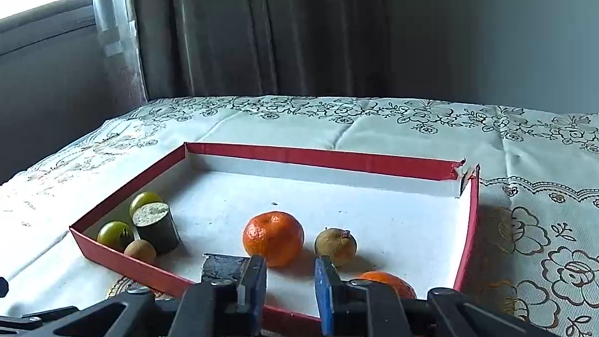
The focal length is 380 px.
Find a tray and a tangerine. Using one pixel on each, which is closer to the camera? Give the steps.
Tray: pixel (407, 210), depth: about 31.6 cm
Tangerine: pixel (275, 235), depth: about 26.4 cm
Depths: 26.4 < 31.6
Closer: tangerine
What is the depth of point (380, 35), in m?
1.223
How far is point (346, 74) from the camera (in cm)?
121.1
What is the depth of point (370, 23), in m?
1.212
